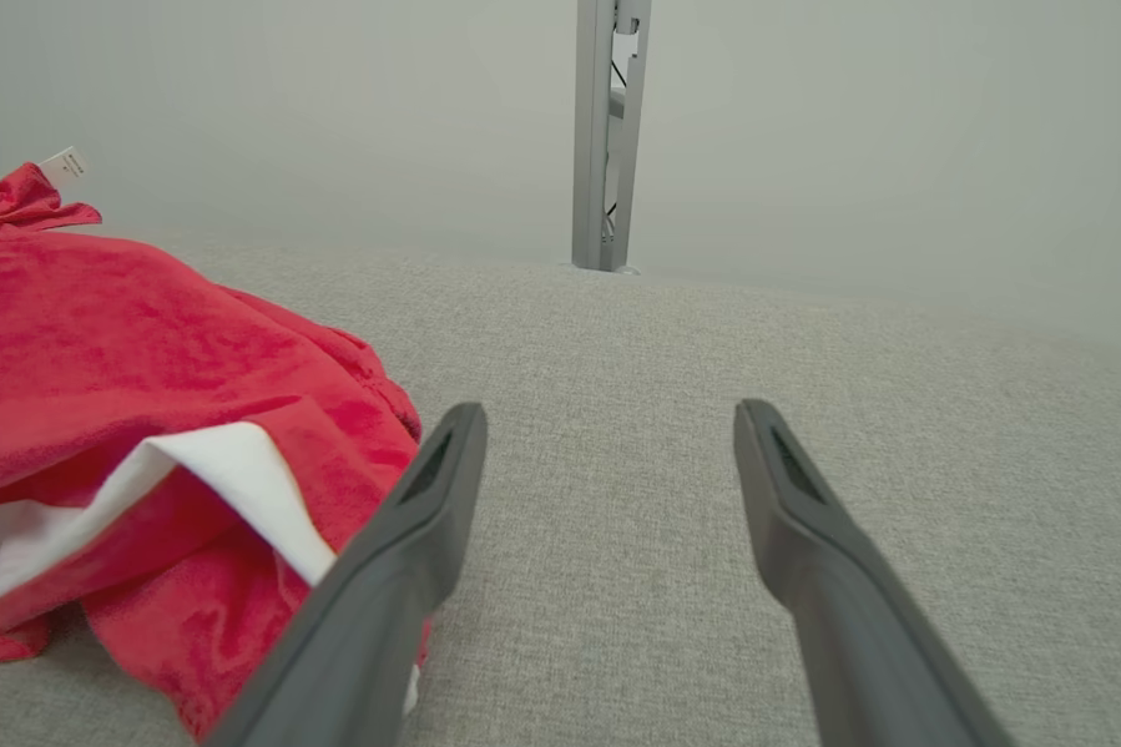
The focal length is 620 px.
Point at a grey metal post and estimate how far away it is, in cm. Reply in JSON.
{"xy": [606, 66], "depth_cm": 61.8}
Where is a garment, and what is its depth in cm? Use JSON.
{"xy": [51, 341], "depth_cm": 19.9}
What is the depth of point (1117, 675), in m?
0.182
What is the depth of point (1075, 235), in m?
0.631
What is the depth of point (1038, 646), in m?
0.189
